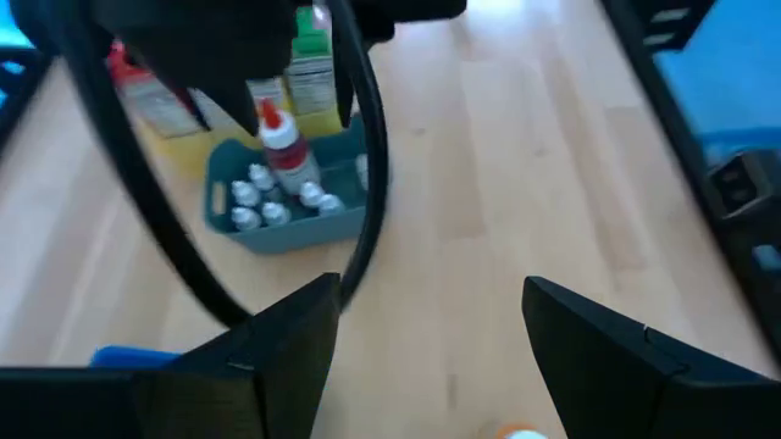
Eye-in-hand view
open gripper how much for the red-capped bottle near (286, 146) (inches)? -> 1.3 inches
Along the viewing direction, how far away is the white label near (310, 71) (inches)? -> 13.0 inches
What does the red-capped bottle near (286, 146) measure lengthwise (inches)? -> 2.9 inches
